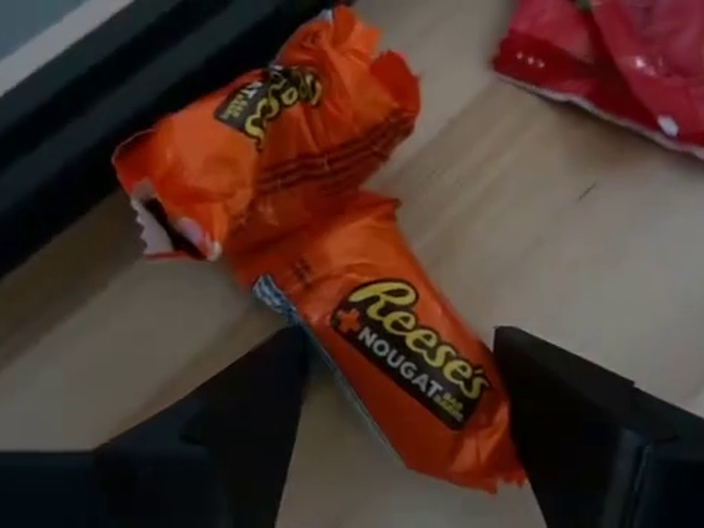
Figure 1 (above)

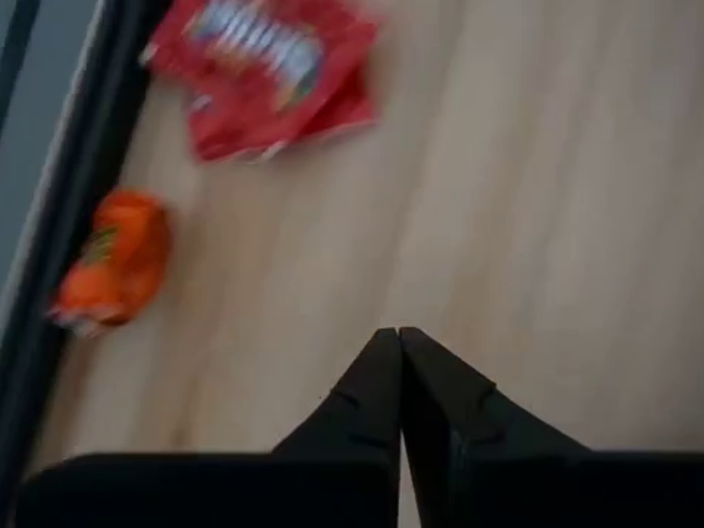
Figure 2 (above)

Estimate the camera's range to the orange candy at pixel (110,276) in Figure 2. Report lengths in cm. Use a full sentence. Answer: The distance from the camera to the orange candy at pixel (110,276) in Figure 2 comes out to 18.8 cm.
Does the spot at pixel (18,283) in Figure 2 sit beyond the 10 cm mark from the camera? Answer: yes
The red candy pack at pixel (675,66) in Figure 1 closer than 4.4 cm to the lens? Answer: no
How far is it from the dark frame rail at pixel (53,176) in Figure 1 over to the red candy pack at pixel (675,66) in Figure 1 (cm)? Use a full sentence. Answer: The distance separating the dark frame rail at pixel (53,176) in Figure 1 and the red candy pack at pixel (675,66) in Figure 1 is roughly 13.6 cm.
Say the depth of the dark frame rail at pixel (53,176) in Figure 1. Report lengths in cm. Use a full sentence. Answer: The scene depth at the dark frame rail at pixel (53,176) in Figure 1 is 9.1 cm.
